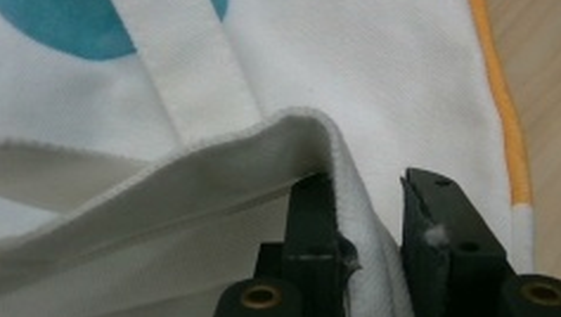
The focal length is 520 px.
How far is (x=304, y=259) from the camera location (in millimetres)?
72

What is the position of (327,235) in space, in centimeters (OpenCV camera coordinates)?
(0.7, 1.2, 7.8)

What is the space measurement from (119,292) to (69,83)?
0.175 feet

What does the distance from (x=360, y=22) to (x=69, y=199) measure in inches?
3.95

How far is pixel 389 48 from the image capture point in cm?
16.0

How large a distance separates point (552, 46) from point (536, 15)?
13mm

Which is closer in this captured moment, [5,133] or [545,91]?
[5,133]

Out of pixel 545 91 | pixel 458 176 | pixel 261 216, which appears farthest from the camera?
pixel 545 91

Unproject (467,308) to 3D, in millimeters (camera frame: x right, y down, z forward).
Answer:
(27, 22, 71)

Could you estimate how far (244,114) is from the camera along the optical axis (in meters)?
0.13

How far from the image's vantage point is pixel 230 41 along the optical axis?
14.8cm

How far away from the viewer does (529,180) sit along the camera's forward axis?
0.15 meters

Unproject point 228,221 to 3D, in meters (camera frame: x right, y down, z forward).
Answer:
(-0.011, 0.014, 0.114)

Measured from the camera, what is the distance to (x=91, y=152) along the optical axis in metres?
0.11

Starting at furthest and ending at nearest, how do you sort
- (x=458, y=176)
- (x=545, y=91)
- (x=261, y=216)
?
(x=545, y=91)
(x=458, y=176)
(x=261, y=216)

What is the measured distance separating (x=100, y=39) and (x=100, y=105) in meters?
0.02

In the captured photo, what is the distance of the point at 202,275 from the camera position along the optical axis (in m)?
0.11

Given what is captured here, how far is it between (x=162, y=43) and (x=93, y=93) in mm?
21

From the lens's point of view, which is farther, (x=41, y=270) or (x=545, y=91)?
(x=545, y=91)

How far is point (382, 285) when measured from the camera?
7.9 cm

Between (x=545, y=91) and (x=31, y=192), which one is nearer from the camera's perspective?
(x=31, y=192)

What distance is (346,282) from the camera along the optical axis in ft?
0.26

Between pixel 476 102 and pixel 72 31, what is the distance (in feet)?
0.38
